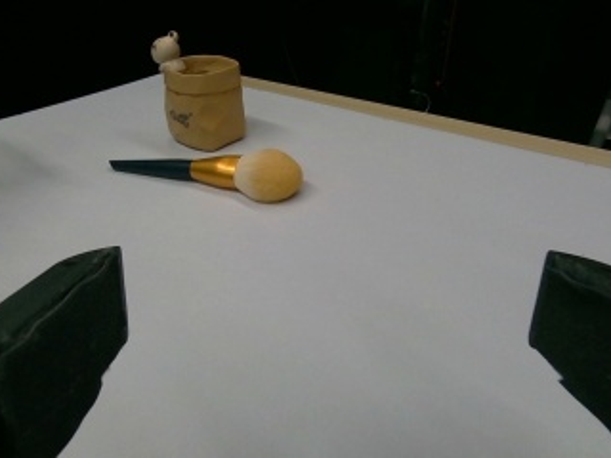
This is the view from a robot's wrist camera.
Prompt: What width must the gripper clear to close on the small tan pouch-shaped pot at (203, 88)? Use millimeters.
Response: 76 millimeters.

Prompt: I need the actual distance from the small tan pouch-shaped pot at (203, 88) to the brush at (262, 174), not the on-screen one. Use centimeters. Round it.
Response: 13 centimeters.

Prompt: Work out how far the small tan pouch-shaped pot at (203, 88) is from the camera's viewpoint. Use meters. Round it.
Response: 0.39 meters.

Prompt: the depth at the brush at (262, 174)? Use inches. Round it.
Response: 13 inches.

